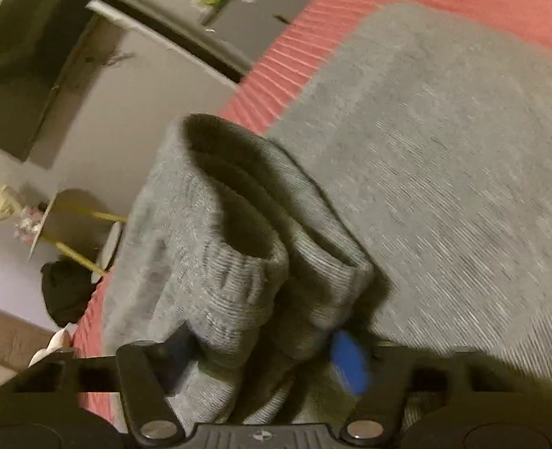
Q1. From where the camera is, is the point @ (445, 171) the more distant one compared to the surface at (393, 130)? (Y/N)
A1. N

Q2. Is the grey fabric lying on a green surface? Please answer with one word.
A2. No

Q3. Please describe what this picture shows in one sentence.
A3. A crumpled and folded piece of grey knitted fabric lies on a reddish surface in an indoor room, with part of a dark gripper visible along the bottom edge.

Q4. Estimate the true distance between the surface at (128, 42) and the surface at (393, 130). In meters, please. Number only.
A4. 1.88

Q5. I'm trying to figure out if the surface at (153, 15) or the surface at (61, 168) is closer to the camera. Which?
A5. surface at (153, 15)

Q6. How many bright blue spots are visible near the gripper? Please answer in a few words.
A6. One blue spot

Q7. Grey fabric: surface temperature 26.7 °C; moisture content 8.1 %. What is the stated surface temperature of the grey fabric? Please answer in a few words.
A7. 26.7 °C

